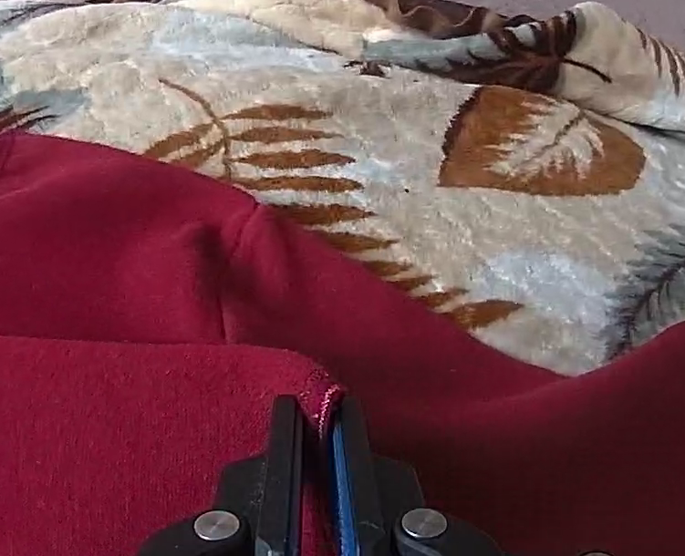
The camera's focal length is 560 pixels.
Estimate depth: point (676,437). [centimeters]
approx. 15.1 cm
Estimate depth: point (579,85). [centimeters]
approx. 33.1 cm
Estimate depth: point (420,413). [centimeters]
approx. 16.3 cm
